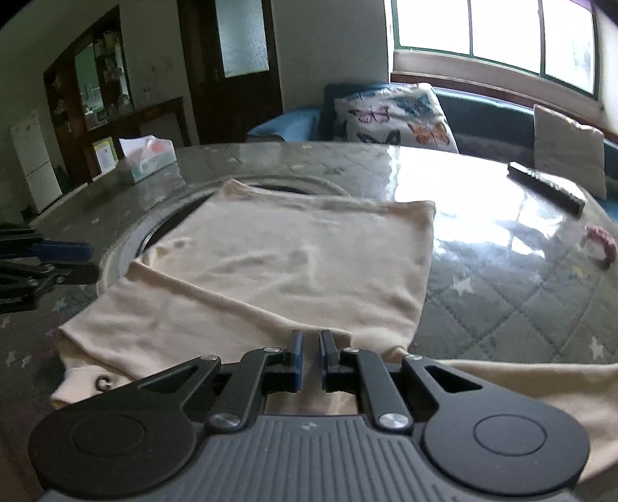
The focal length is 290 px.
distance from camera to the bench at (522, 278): 21.5 centimeters
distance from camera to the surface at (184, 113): 217.7 centimeters
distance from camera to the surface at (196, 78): 199.8 centimeters
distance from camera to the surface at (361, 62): 152.6 centimeters
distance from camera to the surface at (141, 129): 232.4 centimeters
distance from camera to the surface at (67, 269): 16.1 centimeters
